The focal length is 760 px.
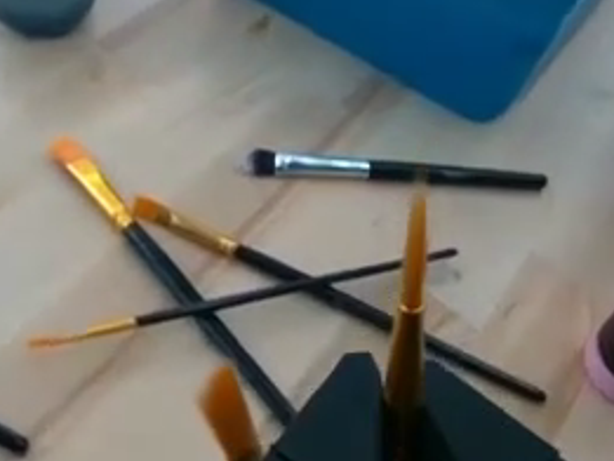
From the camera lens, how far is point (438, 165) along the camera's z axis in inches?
13.09

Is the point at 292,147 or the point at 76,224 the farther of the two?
the point at 292,147

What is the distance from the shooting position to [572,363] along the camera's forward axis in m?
0.293

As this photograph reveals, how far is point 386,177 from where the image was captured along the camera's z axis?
1.069 feet

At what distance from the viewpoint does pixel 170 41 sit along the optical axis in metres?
0.346

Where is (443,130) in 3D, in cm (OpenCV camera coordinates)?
(6.3, -4.6, 35.2)

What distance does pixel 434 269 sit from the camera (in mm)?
305

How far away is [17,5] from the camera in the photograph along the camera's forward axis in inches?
12.77

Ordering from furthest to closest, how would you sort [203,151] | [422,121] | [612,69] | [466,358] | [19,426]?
[612,69] > [422,121] > [203,151] > [466,358] > [19,426]

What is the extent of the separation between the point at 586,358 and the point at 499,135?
118mm

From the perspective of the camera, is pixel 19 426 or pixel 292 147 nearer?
pixel 19 426

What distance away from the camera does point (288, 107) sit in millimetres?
339

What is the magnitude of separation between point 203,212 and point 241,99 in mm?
64

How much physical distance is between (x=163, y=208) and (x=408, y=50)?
0.140 meters

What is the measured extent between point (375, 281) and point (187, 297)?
73 millimetres

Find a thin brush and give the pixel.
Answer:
[412, 285]

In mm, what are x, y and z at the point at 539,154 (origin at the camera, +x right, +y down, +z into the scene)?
(110, -36, 357)

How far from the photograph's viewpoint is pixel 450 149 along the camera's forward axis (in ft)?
1.136
